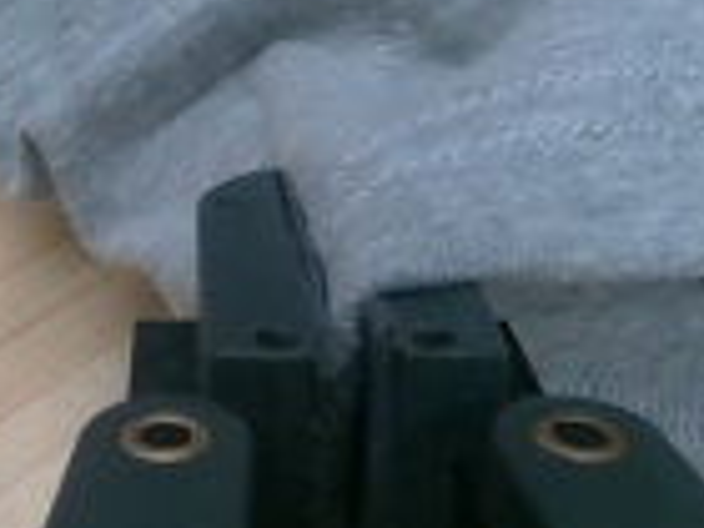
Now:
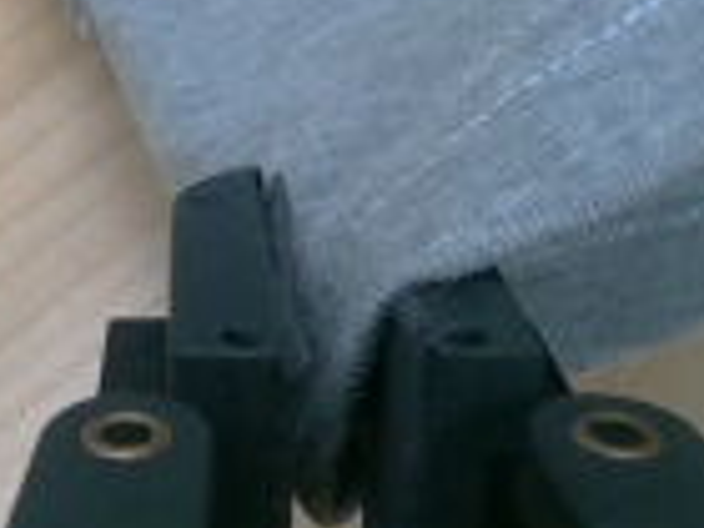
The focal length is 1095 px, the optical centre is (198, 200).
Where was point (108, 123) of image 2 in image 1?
hidden
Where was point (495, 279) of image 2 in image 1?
on the gripper
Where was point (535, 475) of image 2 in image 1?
on the gripper
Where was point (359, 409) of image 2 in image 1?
on the gripper
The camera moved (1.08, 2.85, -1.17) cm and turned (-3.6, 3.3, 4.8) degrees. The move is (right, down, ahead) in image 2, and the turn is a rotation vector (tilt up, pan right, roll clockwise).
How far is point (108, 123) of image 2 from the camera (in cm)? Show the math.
Match in image 1: hidden, so can't triangulate
Estimated depth ≈ 18.4 cm
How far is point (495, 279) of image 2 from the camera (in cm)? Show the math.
Match in image 1: it moves with the camera, so can't triangulate
Estimated depth ≈ 9.4 cm
